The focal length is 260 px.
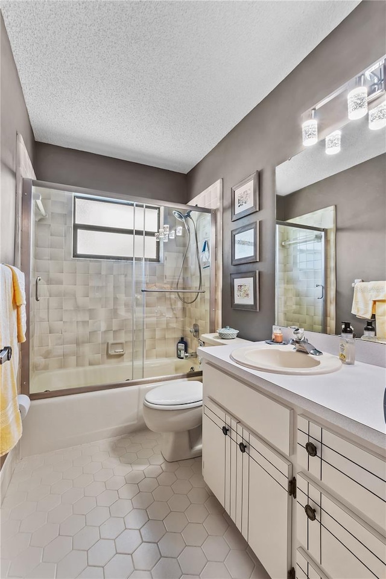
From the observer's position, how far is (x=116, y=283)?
2463 millimetres

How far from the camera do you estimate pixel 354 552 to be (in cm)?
64

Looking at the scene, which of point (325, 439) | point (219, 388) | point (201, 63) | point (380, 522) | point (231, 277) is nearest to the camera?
point (380, 522)

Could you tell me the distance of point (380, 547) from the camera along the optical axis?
58 centimetres

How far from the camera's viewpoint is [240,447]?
3.52 feet

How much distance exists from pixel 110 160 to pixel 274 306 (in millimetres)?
2278

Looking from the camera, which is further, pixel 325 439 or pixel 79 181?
pixel 79 181

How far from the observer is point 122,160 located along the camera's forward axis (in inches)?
109

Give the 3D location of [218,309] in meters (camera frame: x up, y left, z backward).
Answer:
(-0.19, -0.24, -2.46)

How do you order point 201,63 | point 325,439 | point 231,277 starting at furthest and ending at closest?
point 231,277 → point 201,63 → point 325,439

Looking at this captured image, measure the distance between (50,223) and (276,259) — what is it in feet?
6.02

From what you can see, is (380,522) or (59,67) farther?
(59,67)

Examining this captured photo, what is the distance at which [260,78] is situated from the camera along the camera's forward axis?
167cm

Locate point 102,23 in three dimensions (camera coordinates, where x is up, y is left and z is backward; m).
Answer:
(1.39, 0.48, -1.35)

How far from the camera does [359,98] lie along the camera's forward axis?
117 cm

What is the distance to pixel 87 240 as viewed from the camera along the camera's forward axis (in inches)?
94.7

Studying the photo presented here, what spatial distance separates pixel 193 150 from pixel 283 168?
1260mm

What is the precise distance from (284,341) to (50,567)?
1525 millimetres

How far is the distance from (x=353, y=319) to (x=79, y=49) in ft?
6.93

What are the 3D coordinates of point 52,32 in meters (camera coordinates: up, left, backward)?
(1.40, 0.77, -1.40)

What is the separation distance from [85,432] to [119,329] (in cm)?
88

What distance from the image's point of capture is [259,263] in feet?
6.28

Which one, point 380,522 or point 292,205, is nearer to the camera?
point 380,522
